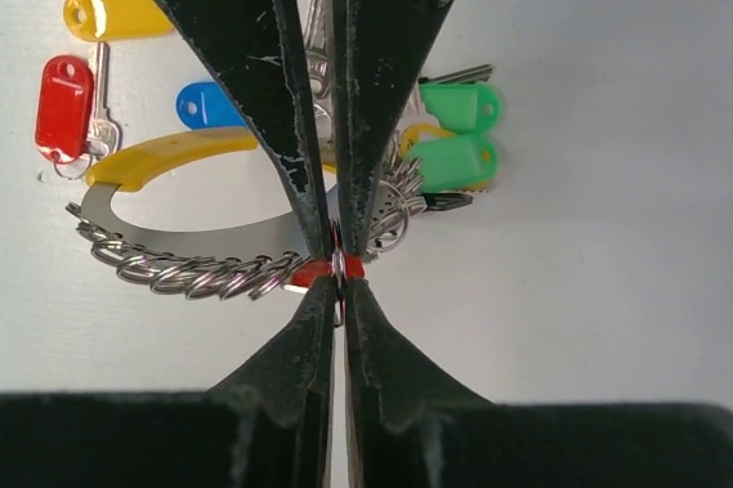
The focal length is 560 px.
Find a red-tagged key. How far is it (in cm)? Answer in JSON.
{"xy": [66, 94], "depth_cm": 24.4}
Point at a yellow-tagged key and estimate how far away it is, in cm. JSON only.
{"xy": [111, 12], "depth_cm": 23.2}
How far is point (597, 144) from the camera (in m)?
0.26
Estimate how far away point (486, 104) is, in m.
0.24
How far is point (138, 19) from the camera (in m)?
0.23
